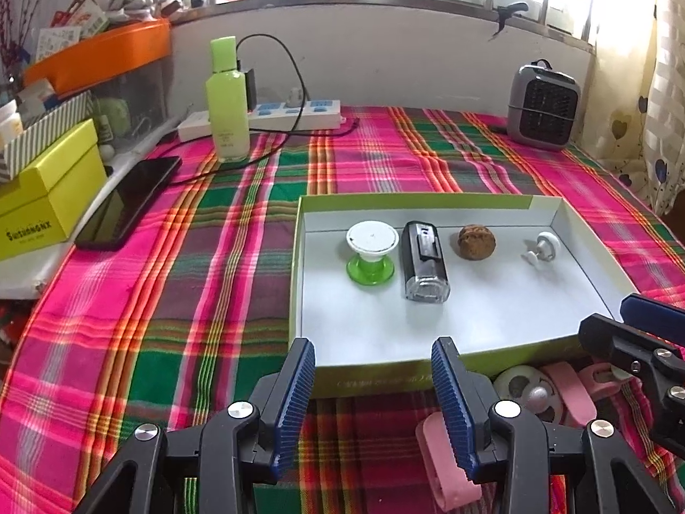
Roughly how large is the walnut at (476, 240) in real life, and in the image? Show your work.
Actual size ≈ 2.7 cm
Edges: (476, 224), (476, 260)
Size in pixels = 260 − 224 = 36 px
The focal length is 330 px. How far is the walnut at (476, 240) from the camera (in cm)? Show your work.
Depth = focal length × actual size / size in pixels = 330 × 2.7 / 36 = 24.8 cm
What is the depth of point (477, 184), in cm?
34.8
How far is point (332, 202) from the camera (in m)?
0.251
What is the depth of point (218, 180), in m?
0.333
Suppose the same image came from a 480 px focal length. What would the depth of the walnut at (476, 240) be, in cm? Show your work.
Depth = focal length × actual size / size in pixels = 480 × 2.7 / 36 = 36.0 cm
